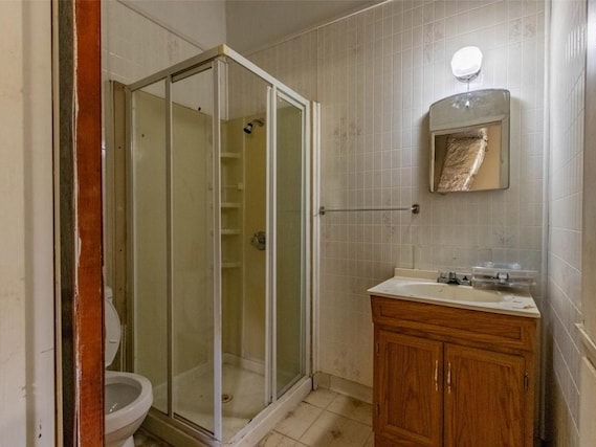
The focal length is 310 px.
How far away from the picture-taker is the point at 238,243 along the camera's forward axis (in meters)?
2.04

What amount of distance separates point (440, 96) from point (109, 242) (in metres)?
1.98

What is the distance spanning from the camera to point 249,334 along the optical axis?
2104 millimetres

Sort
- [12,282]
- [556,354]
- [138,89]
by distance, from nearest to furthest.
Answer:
[12,282]
[556,354]
[138,89]

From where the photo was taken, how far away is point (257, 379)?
79.4 inches

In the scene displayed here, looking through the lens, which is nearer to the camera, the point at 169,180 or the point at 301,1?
the point at 169,180

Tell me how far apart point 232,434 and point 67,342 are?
1.49m

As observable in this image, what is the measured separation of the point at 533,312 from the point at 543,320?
0.43 metres

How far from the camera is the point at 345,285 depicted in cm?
203

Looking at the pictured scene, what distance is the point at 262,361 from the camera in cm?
204

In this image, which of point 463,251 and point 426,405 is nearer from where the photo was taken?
point 426,405

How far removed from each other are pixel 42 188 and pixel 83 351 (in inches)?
7.4

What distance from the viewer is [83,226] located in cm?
37

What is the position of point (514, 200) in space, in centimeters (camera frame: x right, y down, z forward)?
(106, -11, 153)

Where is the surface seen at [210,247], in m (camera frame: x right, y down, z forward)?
(-0.47, 0.13, 1.69)

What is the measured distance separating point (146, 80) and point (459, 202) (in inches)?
73.1

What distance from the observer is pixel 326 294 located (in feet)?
6.88

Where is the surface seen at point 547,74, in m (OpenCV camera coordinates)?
(1.15, -0.69, 1.44)

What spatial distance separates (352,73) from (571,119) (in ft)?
4.05

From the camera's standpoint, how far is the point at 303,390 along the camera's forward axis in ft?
6.53

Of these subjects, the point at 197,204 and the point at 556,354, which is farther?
the point at 197,204

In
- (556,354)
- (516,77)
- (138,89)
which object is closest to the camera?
(556,354)

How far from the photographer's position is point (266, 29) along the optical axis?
228 cm
